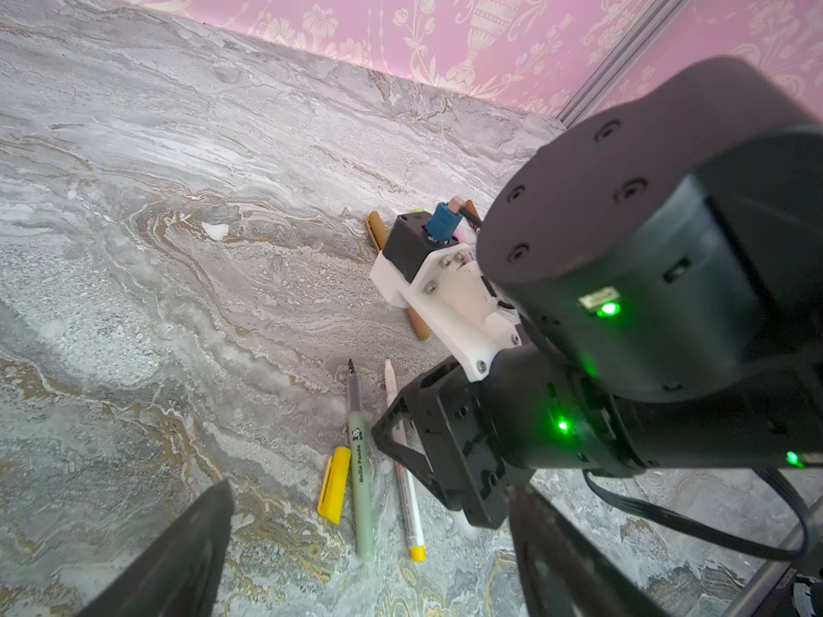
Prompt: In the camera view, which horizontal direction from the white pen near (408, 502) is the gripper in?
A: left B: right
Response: A

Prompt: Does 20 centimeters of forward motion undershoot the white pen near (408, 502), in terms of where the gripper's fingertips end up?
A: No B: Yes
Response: A

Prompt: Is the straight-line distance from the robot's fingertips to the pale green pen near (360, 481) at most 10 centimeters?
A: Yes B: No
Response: B

